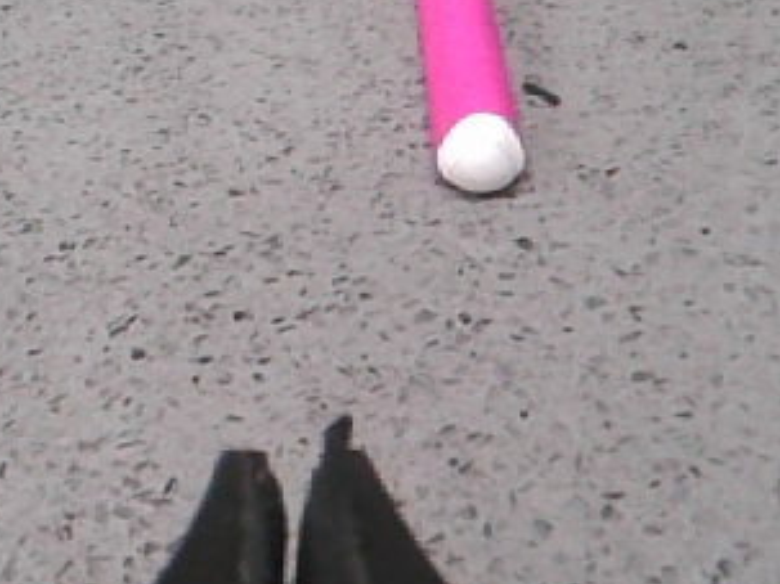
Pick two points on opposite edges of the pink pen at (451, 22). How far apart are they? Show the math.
Real size ≈ 1.6 cm
Edge pixels: (419, 29), (495, 14)
Size in pixels = sqrt((495 - 419)^2 + (29 - 14)^2) = 77 px
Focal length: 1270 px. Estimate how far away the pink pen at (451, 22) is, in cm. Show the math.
Distance = focal length * real size / size in pixels = 1270 * 1.6 / 77 = 26.4 cm
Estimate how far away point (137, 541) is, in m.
0.174
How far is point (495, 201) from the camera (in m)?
0.228
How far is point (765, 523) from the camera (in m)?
0.166
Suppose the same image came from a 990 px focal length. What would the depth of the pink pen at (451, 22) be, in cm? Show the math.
Distance = focal length * real size / size in pixels = 990 * 1.6 / 77 = 20.6 cm
